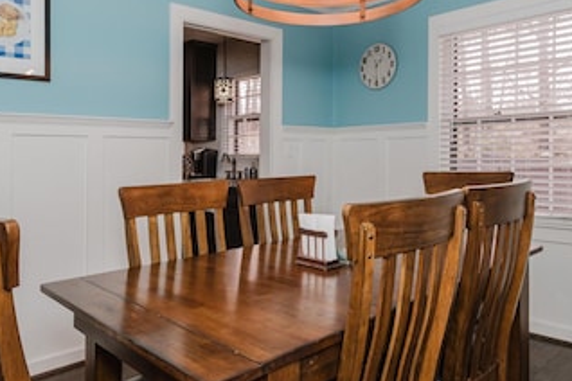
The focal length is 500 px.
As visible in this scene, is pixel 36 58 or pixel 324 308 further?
pixel 36 58

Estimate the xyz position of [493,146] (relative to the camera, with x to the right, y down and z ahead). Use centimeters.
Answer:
(145, -30, 345)

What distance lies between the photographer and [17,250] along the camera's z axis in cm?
91

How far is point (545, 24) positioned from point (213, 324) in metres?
3.02

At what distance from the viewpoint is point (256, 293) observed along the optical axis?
60.1 inches

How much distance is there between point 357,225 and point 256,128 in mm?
5124

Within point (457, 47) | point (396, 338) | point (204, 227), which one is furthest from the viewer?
point (457, 47)

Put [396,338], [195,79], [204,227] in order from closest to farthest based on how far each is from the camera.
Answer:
[396,338] < [204,227] < [195,79]

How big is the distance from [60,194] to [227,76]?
3.88 metres

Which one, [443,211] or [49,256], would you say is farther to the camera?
[49,256]

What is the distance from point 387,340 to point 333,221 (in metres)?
0.70

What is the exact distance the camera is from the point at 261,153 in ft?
13.5

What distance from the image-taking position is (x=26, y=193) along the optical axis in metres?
2.81

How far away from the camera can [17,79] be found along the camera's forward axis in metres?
2.81

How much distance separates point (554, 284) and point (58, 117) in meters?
3.18

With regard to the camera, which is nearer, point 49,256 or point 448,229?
point 448,229

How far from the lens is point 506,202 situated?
5.02 ft

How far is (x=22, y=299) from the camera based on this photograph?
2.81 meters

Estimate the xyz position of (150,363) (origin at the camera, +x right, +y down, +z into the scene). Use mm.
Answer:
(-316, 407, 1187)

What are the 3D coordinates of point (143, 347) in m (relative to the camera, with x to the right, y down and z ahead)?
(-0.31, 0.35, 1.12)

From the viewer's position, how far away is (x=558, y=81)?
10.3 feet

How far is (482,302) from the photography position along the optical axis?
1.60 m

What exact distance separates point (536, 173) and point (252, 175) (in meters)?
3.27
